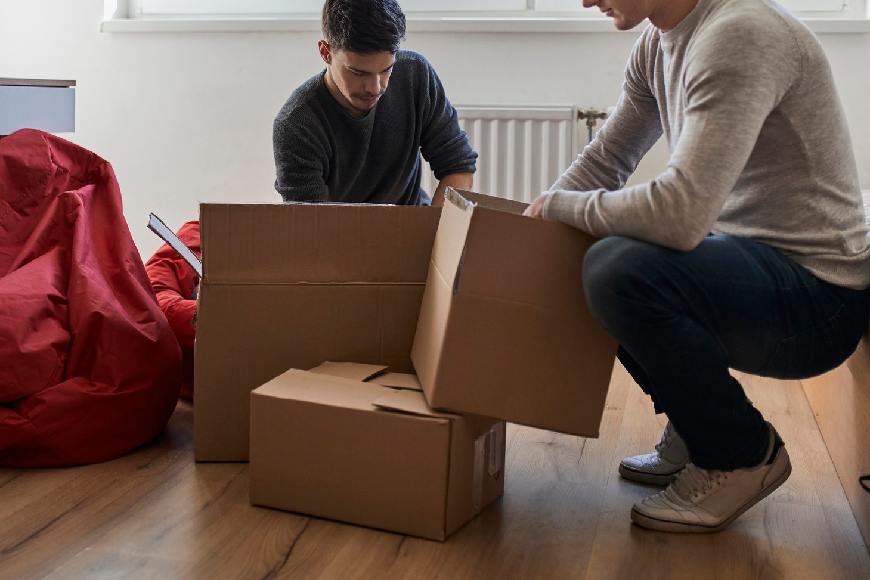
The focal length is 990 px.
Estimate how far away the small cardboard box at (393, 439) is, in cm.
134.2
